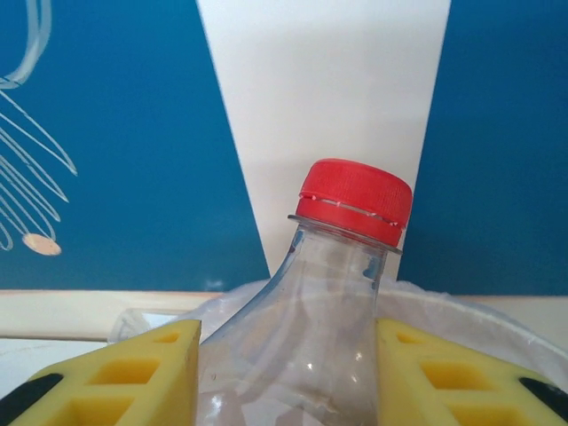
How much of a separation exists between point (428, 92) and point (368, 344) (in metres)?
0.157

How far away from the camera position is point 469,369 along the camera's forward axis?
69 mm

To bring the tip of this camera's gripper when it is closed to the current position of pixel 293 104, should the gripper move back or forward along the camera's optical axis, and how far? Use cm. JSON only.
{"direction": "forward", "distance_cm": 11.8}

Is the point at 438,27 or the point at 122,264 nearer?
the point at 438,27

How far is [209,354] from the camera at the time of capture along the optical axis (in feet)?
0.323

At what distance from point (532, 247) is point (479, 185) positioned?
9.4cm

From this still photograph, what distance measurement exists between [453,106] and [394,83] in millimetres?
39

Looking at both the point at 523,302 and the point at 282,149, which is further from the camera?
the point at 523,302

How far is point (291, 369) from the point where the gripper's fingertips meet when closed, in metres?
0.011

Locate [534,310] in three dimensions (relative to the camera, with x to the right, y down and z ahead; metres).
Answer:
(0.262, 0.101, 0.357)

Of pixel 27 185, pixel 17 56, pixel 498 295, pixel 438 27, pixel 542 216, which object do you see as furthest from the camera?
pixel 498 295

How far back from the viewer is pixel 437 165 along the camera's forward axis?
23.5cm

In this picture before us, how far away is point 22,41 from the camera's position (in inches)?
7.78

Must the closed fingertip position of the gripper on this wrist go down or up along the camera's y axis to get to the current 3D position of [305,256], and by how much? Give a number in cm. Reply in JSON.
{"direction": "up", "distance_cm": 2.1}

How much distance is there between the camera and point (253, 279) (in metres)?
0.360

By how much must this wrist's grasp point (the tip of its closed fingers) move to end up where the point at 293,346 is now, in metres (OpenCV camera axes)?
(0.002, 0.004, 0.005)

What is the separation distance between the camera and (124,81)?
21.0 cm

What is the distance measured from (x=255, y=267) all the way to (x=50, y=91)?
217mm

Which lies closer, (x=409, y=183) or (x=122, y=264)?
(x=409, y=183)

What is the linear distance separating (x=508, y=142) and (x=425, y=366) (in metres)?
0.201

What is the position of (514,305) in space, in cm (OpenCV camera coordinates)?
(23.8, 9.5, 35.4)

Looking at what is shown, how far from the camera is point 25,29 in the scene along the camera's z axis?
193mm

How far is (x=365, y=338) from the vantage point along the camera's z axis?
3.95 inches

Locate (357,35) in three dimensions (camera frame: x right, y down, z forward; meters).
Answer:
(0.039, -0.092, 0.179)

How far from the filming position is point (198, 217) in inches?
11.69

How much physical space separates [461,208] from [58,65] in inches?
11.31

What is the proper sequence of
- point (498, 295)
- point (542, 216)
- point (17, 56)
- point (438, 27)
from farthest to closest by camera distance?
1. point (498, 295)
2. point (542, 216)
3. point (17, 56)
4. point (438, 27)
